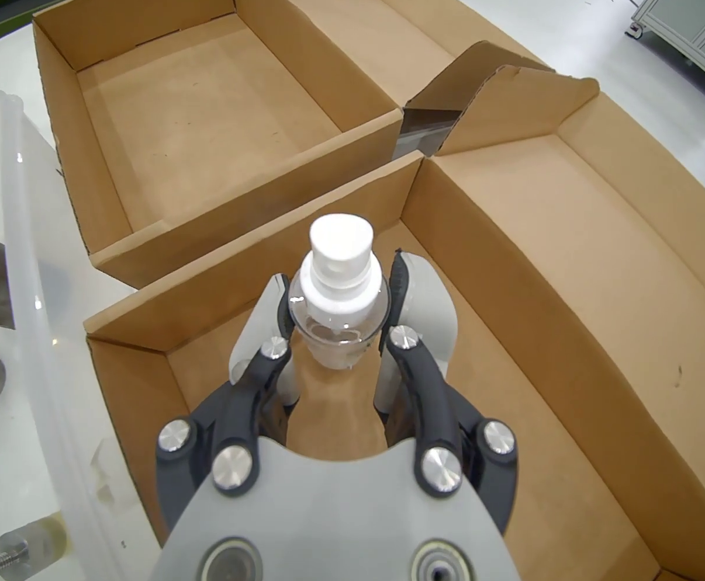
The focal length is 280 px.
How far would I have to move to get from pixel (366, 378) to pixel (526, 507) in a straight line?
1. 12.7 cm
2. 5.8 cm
1. 12.7 cm
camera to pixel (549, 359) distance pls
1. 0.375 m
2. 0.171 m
2. 0.171 m
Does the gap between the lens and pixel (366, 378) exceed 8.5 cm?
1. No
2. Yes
2. Yes
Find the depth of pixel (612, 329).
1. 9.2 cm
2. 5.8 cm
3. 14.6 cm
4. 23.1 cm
3. 14.6 cm
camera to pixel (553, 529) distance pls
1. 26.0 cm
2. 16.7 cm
2. 16.7 cm
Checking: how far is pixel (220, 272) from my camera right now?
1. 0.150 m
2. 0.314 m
1. 0.150 m
